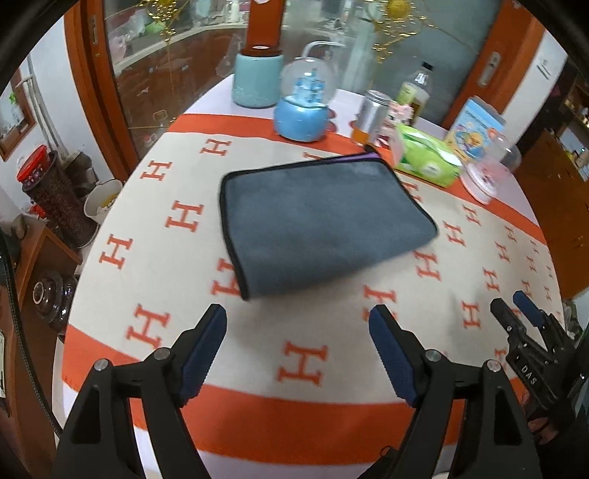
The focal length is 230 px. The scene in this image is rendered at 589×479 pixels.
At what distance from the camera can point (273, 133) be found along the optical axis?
39.7cm

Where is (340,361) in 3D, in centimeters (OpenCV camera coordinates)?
(4.9, 12.9, 21.9)

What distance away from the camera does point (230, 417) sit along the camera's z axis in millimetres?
172

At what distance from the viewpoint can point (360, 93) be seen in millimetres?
638

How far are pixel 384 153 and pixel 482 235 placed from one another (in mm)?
272

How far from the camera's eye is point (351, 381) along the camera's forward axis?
0.208m

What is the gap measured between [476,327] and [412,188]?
271 mm

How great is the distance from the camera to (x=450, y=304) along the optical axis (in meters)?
0.271

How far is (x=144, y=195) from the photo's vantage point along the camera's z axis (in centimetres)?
29.0

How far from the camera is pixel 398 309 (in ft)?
0.848

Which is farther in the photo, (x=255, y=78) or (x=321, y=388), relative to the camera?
(x=255, y=78)

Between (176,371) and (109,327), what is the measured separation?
22.5 centimetres

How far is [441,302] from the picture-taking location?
0.272 meters

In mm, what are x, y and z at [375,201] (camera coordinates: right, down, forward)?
(119, -57, 324)

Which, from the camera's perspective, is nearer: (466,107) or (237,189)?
(237,189)

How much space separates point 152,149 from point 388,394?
51.8 cm

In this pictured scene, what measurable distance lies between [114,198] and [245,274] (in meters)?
1.332

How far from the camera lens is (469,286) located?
0.961 ft

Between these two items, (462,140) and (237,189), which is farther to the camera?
(462,140)

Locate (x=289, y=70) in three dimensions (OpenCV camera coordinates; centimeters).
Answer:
(-0.8, -27.4, 30.1)

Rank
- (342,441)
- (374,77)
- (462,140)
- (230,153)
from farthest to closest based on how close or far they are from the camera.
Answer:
(374,77) → (462,140) → (230,153) → (342,441)

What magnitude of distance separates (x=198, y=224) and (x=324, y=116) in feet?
0.893

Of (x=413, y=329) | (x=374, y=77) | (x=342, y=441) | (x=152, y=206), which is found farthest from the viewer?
(x=374, y=77)
